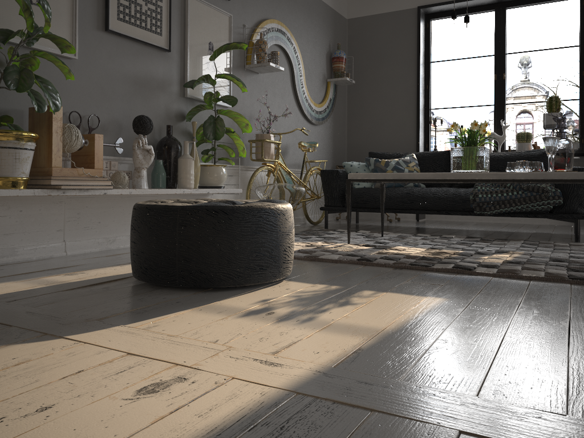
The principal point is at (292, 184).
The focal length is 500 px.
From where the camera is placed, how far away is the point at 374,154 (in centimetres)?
532

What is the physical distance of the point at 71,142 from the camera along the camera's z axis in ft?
8.83

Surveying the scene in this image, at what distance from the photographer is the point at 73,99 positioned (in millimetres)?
3018

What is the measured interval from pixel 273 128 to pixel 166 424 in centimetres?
427

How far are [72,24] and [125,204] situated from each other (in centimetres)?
116

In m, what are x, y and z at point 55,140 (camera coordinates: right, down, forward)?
(-1.23, -0.23, 2.62)

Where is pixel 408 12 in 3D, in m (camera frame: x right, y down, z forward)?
(1.44, -2.13, 6.25)

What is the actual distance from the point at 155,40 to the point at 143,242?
2.02 m

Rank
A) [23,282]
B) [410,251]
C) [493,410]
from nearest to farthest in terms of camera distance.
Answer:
[493,410]
[23,282]
[410,251]

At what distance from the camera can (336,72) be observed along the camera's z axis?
6114 mm

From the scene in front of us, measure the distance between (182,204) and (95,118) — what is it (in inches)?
56.7

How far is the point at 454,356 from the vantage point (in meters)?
1.25

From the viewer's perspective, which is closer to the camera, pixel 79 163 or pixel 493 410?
pixel 493 410

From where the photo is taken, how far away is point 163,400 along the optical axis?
97 centimetres

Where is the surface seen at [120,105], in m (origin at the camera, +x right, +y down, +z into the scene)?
(-1.13, -0.52, 3.33)

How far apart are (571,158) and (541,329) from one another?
2175mm

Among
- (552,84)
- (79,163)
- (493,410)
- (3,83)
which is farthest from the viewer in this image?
(552,84)

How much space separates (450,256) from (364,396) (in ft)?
6.55

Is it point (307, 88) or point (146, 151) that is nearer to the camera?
point (146, 151)

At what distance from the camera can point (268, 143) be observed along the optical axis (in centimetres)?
448

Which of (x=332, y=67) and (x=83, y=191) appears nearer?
(x=83, y=191)

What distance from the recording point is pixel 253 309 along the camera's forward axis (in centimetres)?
168

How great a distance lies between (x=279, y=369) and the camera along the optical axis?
3.73 feet
